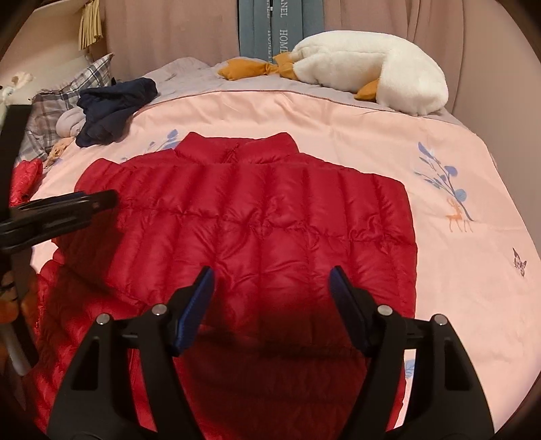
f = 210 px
**Looking at this photo, is the surface at (335, 255) farther from the camera than the surface at (360, 48)?**
nope

**How far is the surface at (183, 371) beyond the surface at (163, 314) as seen from the camera? Measure in mm.**
34 mm

**Measured from the camera, is the surface at (257, 184) farther than the surface at (294, 360)?**
yep

**how far apart the surface at (257, 184) and the surface at (294, 360)
Measure in mm.**
146 mm

**how far away is the surface at (380, 332) from the camera in this shot
Measure in mm.**
62 mm

**Between the surface at (335, 255) and the surface at (360, 48), what's the distance? Measure in mm.**
543 mm

**distance the surface at (183, 371) and the surface at (380, 332)
Measure in mm.**
124 mm

